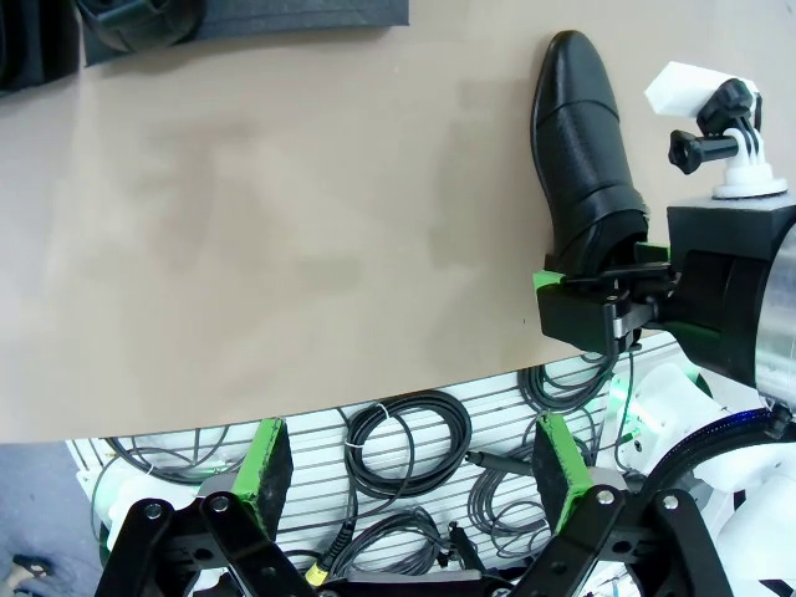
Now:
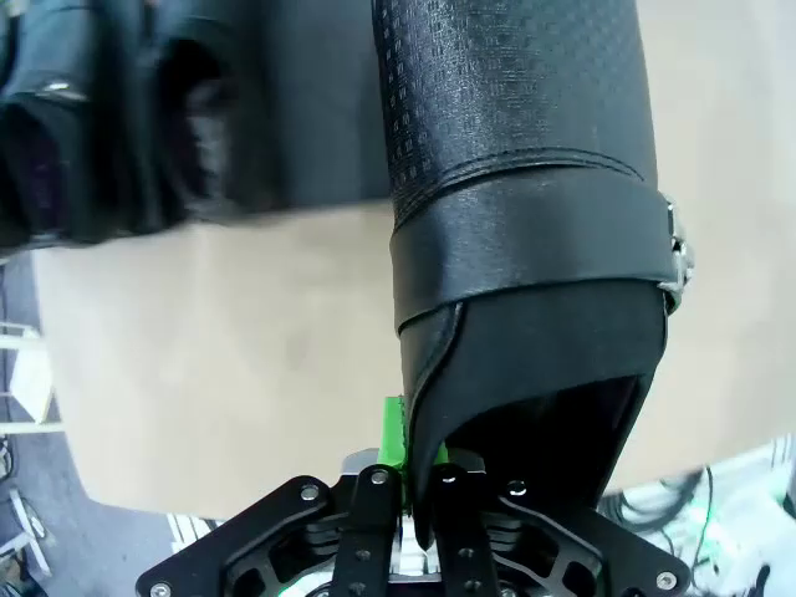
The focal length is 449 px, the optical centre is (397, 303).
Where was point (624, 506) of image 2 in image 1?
[545, 380]
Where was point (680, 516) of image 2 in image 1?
[600, 392]
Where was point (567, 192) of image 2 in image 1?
moved
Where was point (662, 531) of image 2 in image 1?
[582, 407]
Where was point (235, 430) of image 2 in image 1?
[131, 323]
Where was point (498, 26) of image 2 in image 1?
moved
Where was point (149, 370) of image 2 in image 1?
[26, 264]
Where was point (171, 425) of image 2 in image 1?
[56, 330]
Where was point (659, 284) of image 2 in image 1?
on the gripper
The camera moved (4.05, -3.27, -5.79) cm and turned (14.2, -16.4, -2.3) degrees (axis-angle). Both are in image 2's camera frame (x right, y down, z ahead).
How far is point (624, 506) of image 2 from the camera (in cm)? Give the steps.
Match in image 1: (545, 380)
Lens distortion: too large to triangulate
Depth by eye ≈ 54.9 cm
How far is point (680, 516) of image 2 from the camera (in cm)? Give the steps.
Match in image 1: (600, 392)
Lens distortion: too large to triangulate
Depth by eye ≈ 55.1 cm
